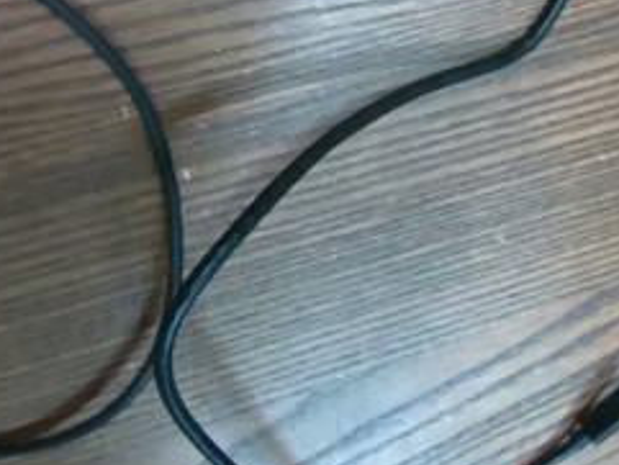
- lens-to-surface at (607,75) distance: 25 cm.
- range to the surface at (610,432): 29 cm.
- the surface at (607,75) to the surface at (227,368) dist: 15 cm.
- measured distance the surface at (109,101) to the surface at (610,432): 20 cm.
